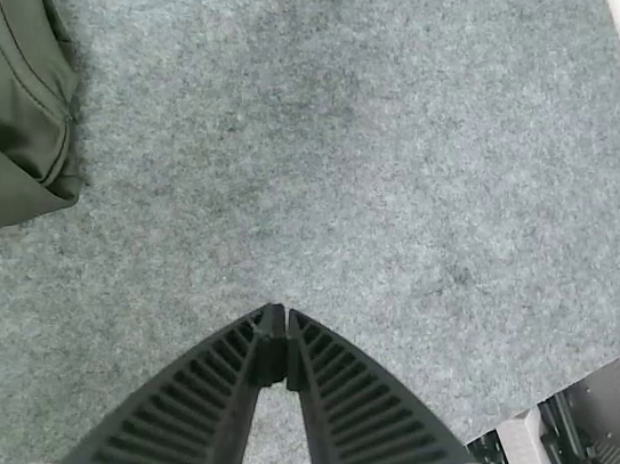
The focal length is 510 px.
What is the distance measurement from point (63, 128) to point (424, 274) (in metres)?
0.223

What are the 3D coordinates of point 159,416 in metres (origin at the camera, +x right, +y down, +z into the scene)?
(-0.026, 0.033, 0.091)

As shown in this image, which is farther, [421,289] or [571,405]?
[571,405]

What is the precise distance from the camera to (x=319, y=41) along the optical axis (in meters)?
0.317

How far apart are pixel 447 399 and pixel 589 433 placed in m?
0.954

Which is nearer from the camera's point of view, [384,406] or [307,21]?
[384,406]

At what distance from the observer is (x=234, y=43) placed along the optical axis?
302mm

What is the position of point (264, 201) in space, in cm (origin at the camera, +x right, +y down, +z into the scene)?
(-2.7, -1.8, 30.2)

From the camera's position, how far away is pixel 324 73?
31.7 centimetres

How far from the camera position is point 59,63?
260 millimetres

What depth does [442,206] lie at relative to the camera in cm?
33.7

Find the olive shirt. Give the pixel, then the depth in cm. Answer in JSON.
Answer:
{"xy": [0, 112], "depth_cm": 25.0}

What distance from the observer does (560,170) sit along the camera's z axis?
0.367 m

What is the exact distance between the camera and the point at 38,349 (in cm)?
26.2

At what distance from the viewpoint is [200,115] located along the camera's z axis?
0.294 m

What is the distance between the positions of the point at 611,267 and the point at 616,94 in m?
0.130

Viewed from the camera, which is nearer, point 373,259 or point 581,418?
point 373,259

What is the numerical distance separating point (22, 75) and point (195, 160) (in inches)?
3.58
